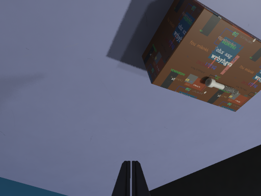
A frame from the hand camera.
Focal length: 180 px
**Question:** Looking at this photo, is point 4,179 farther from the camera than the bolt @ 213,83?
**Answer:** Yes.

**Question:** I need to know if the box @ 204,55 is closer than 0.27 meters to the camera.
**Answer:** Yes.

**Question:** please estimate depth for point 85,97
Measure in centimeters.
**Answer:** 27.2 centimeters.

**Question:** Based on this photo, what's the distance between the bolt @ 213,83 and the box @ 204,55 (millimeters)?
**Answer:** 33 millimeters.

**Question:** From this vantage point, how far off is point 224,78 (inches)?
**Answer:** 8.0 inches.

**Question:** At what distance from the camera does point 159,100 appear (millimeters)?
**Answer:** 296 millimeters.

